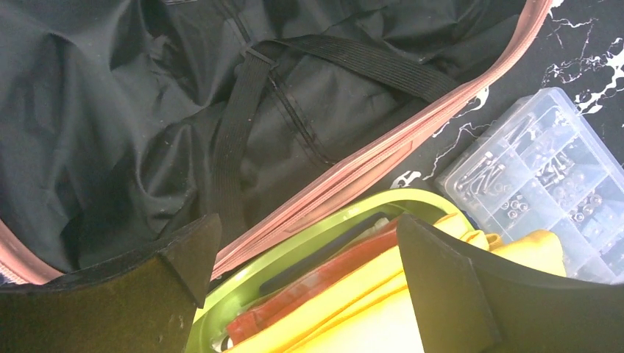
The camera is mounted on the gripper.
From this vantage point, how far off is the spot at <530, 21>, in cm? Just the number.
20.6
How far back from the lens is the spot at <270, 198>, in cm? Just the number.
25.6
At what distance from the camera does the spot at <374, 306> appear, in cm? Just the number.
21.5
what is distance of the spot at <58, 137> to the camera
Give it in cm. Just the number.
21.5
How much greater is the camera distance to the spot at <508, 127> than to the spot at <238, 229>, in cm? Just the number.
7.7
i need the depth for the spot at <354, 259>
Give it in cm. Just the number.
25.7
